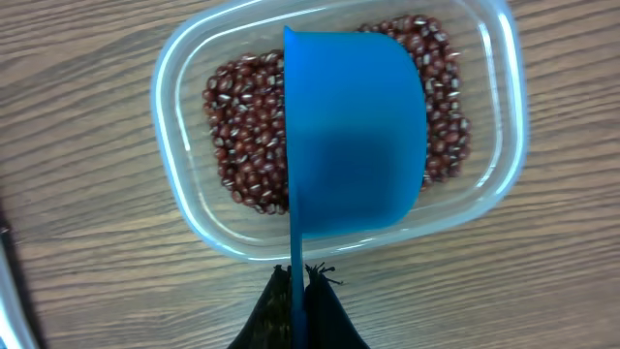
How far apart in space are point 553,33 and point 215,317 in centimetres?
29.9

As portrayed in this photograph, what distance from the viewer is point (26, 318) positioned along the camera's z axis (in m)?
0.225

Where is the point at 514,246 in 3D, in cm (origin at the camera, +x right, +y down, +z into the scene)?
(14.7, 5.3, 22.1)

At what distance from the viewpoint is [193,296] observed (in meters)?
0.224

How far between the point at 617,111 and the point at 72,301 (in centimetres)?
40.0

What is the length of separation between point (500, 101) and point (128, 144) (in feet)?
0.819

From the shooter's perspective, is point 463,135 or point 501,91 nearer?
point 463,135

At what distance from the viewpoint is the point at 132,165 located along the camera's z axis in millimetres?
211

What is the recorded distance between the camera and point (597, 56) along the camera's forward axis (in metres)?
0.204

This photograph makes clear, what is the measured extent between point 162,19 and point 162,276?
0.568 ft

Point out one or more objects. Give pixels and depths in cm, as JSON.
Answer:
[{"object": "beans", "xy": [242, 126], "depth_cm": 16.7}]

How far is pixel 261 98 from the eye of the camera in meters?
0.165

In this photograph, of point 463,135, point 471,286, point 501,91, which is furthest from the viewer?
point 471,286

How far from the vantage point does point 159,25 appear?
0.199m

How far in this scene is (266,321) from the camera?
63mm

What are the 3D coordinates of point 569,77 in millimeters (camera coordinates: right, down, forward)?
(173, -63, 205)

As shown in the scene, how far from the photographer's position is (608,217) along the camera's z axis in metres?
0.219

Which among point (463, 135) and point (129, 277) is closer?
point (463, 135)
